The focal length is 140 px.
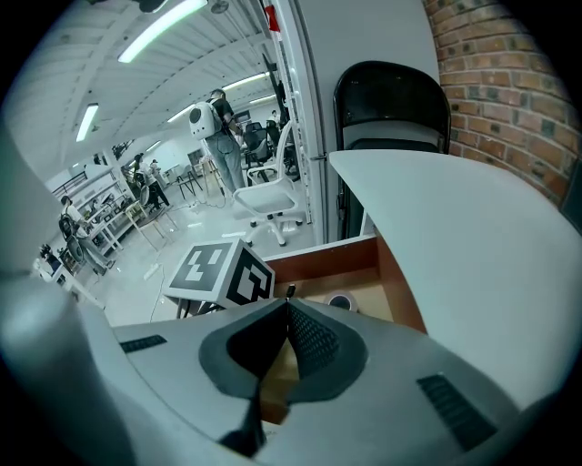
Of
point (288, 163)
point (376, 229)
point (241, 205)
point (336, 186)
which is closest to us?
point (376, 229)

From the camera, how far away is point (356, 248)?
0.833ft

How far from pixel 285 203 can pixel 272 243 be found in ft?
1.353

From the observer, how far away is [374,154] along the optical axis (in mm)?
163

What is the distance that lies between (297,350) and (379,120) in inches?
20.36

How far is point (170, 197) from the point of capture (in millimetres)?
3339

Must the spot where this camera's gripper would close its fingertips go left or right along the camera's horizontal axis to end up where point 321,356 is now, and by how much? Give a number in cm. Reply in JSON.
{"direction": "right", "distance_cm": 2.5}

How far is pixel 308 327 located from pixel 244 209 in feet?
2.935

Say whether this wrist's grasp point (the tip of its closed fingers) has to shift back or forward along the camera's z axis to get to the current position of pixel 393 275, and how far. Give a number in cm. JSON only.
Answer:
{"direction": "forward", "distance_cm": 8.0}

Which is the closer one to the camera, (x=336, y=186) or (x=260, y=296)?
(x=260, y=296)

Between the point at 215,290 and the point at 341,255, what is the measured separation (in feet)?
0.797

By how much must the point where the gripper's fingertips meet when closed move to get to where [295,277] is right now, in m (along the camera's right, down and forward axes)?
(0.021, 0.062, 0.225)

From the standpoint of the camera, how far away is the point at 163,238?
189.4cm

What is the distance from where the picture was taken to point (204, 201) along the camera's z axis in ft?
8.309

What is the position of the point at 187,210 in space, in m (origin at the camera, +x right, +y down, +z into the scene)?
(-2.086, -0.412, 2.437)

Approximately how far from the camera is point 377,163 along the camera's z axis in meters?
0.136

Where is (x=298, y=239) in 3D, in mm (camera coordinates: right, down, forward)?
(76, 74, 1128)

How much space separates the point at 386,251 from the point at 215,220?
80.38 inches

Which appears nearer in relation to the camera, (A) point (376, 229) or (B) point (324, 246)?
(A) point (376, 229)

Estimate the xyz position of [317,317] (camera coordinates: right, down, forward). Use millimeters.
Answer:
(17, 52, 74)

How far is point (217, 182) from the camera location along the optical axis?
2837mm

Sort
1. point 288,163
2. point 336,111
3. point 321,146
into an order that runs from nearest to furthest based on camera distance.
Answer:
point 336,111
point 321,146
point 288,163

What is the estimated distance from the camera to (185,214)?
2339 millimetres

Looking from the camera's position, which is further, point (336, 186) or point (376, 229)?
point (336, 186)

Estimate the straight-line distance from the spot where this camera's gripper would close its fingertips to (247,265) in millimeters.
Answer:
40

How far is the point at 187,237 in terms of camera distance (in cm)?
172.0

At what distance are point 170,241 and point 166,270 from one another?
646 millimetres
